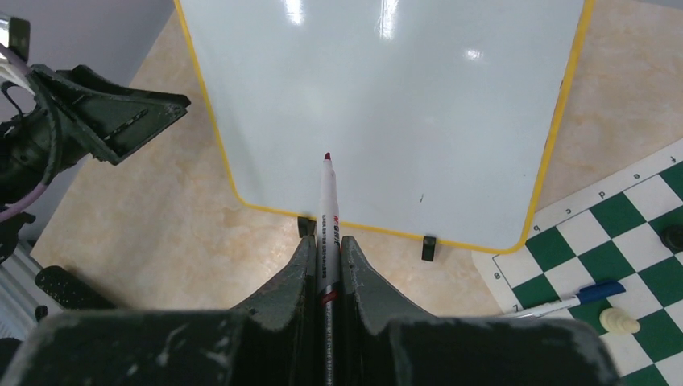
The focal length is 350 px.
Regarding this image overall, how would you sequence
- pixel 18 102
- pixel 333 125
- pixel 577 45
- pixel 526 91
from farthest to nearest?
pixel 18 102, pixel 333 125, pixel 526 91, pixel 577 45

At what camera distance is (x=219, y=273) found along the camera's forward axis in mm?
479

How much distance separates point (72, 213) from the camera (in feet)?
1.92

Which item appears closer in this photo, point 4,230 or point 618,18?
point 4,230

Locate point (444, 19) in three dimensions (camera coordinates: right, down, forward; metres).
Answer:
(0.077, -0.131, 0.258)

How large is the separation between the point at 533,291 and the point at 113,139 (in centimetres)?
45.4

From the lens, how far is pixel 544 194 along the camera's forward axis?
1.250 ft

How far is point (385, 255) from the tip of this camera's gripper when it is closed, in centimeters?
27.9

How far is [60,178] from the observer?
0.64m

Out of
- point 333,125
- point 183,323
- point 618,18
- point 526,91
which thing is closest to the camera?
point 183,323

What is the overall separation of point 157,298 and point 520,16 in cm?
54.4

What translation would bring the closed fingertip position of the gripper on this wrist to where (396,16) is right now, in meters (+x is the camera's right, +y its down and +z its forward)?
(0.047, -0.159, 0.119)

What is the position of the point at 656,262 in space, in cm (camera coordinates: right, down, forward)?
(31.0, 6.6, 33.8)

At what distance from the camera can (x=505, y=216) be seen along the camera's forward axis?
1.089ft

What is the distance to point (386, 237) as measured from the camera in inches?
16.62

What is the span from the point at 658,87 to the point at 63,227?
0.86 metres

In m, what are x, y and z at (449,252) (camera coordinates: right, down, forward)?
(0.123, 0.065, 0.397)

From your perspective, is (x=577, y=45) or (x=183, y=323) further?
(x=577, y=45)

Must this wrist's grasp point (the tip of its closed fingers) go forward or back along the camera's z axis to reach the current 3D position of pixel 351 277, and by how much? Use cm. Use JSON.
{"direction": "back", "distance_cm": 5.5}

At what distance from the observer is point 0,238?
0.33 m

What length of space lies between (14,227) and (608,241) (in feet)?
1.96

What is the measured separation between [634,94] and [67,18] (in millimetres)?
789

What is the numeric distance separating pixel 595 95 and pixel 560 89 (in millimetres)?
182

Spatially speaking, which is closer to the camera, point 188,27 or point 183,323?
point 183,323

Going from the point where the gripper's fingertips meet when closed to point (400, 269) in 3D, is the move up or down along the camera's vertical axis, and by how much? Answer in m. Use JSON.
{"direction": "down", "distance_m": 0.067}

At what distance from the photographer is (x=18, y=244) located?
2.026 feet

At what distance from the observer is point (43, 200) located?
63.5 cm
